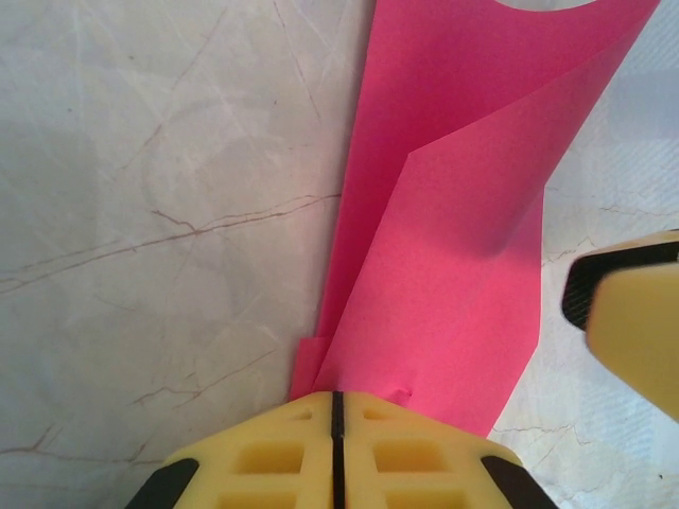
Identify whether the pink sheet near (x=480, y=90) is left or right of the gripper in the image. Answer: Right
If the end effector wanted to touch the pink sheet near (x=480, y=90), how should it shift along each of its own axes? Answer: Right 0.035 m / up 0.064 m / forward 0.039 m
